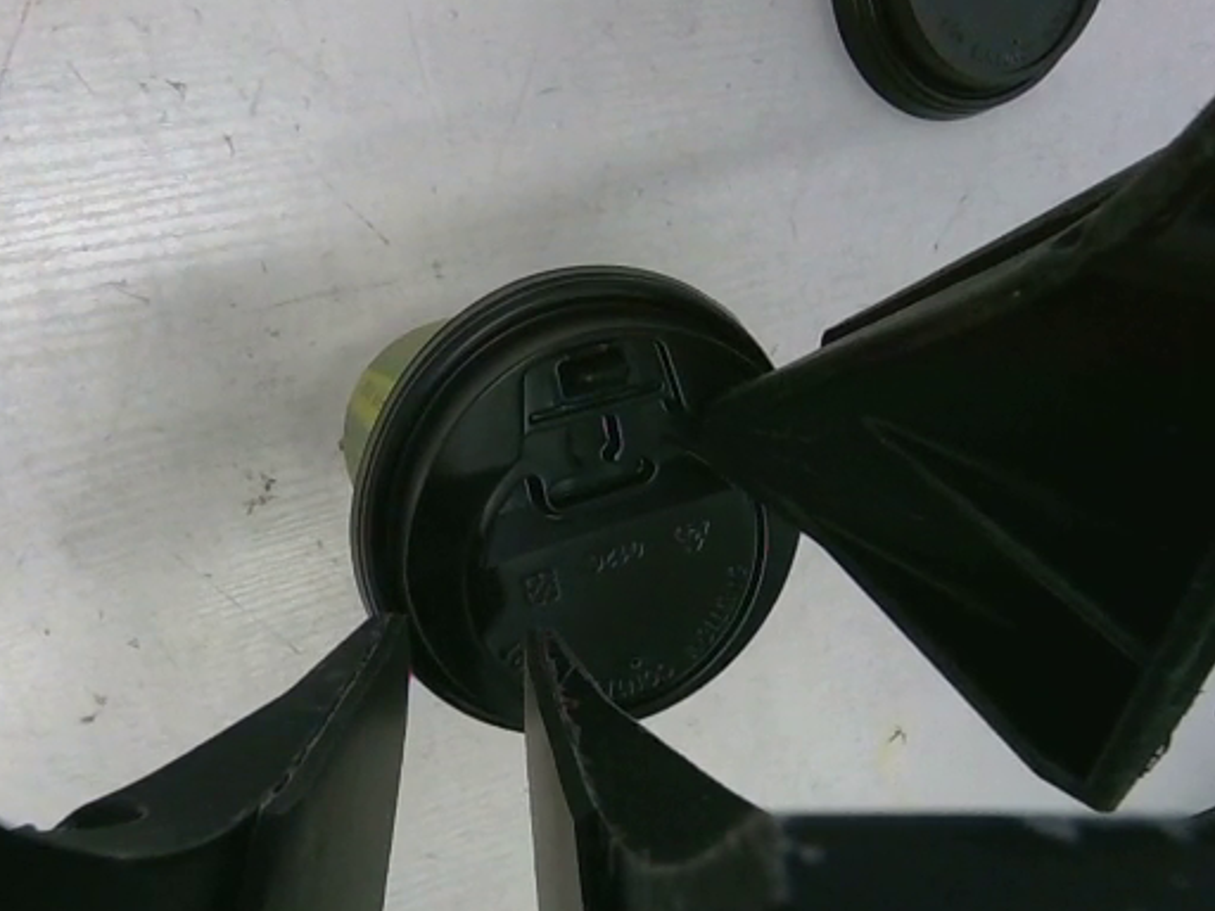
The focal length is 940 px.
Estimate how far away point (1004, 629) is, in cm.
12.0
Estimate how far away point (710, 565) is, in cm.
17.8
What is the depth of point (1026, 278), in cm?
9.5
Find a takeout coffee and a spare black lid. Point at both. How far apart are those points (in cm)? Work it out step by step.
Takeout coffee: pixel (568, 515), depth ≈ 16.6 cm
Spare black lid: pixel (969, 24), depth ≈ 27.6 cm
Gap in the image plane ≈ 19.7 cm
Depth gap = 27.6 - 16.6 = 11.0 cm
Straight-line distance = sqrt(gap in the image plane^2 + depth gap^2) = sqrt(19.7^2 + 11.0^2) = 22.6 cm
